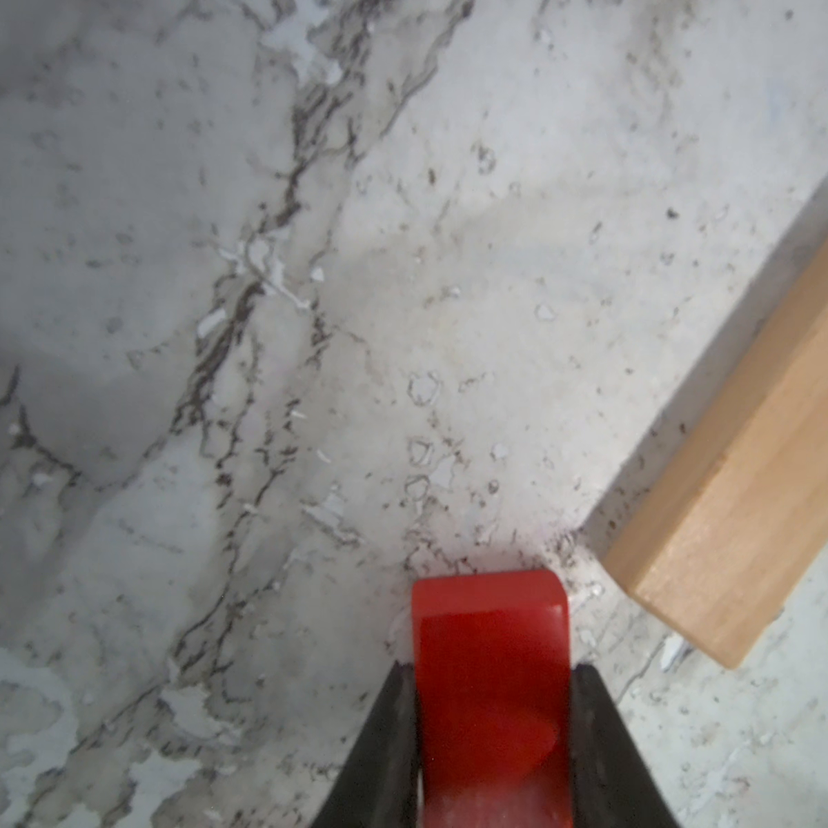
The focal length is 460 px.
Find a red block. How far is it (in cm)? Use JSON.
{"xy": [490, 646], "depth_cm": 8.5}
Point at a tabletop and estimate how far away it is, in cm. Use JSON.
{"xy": [100, 322], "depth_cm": 8.5}
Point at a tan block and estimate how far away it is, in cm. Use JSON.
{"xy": [817, 429], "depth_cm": 8.9}
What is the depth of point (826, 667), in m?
0.114
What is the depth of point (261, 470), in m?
0.092
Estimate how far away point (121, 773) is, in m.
0.095
